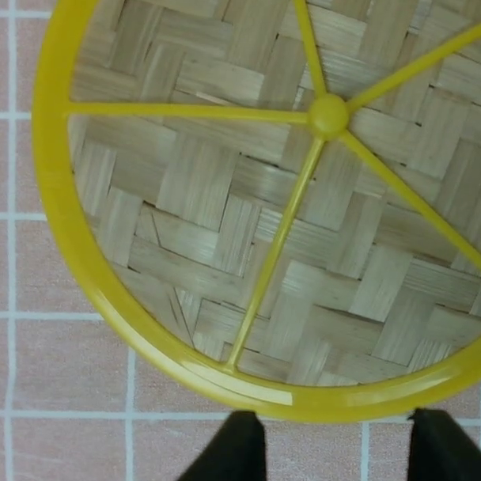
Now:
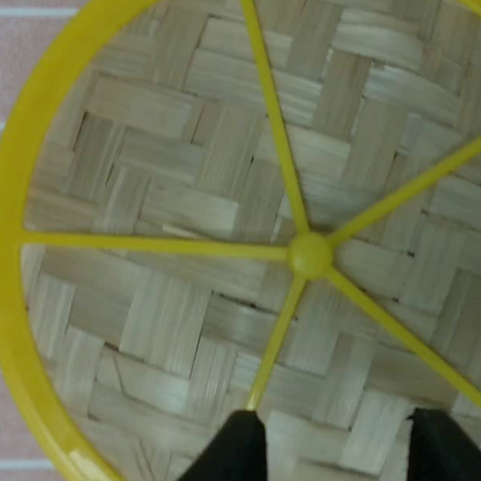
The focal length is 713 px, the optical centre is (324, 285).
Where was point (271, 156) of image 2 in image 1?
[294, 33]
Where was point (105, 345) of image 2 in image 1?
[143, 203]
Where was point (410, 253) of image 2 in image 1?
[418, 123]
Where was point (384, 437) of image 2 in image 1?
[390, 288]
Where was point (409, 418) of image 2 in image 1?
[412, 272]
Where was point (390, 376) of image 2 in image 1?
[397, 233]
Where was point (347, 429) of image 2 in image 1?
[357, 279]
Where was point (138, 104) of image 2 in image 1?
out of view
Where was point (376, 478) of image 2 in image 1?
[381, 324]
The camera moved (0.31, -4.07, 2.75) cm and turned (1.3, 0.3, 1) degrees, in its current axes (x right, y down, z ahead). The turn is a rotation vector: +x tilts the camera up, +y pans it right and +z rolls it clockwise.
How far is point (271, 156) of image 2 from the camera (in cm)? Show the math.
In image 1: (294, 33)
Lens distortion: small
With the camera's turn undone = (294, 33) rotated by (-1.3, -0.3, -1) degrees = (286, 52)
Disparity in y = 52 − 156 = -104 px
Pixels from centre = 52 − 285 = -233 px
Depth = (focal length × move down − pixels from centre × move ahead) ÷ disparity = (713 × (-4.07) − (-233) × 2.75) ÷ (-104) = (-2901.91 − (-640.75)) ÷ (-104) = -2261.16 ÷ (-104) = 21.7 cm
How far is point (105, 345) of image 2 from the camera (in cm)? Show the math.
In image 1: (143, 203)
Lens distortion: small
With the camera's turn undone = (143, 203) rotated by (-1.3, -0.3, -1) degrees = (138, 222)
Disparity in y = 222 − 345 = -123 px
Pixels from centre = 222 − 285 = -63 px
Depth = (focal length × move down − pixels from centre × move ahead) ÷ disparity = (713 × (-4.07) − (-63) × 2.75) ÷ (-123) = (-2901.91 − (-173.25)) ÷ (-123) = -2728.66 ÷ (-123) = 22.2 cm
